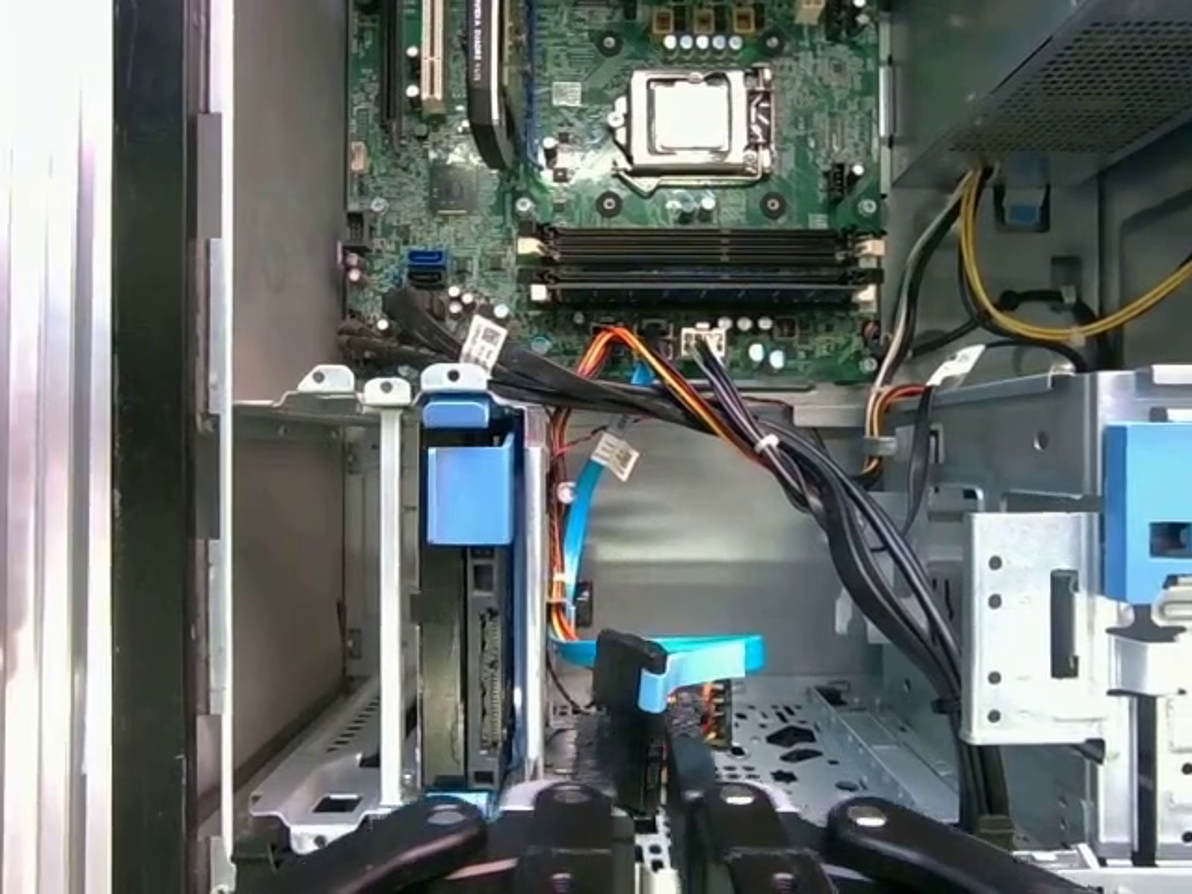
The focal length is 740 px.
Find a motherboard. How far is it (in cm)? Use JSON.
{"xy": [572, 166], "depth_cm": 33.7}
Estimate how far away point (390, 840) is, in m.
0.10
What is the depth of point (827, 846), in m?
0.10
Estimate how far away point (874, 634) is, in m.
0.29
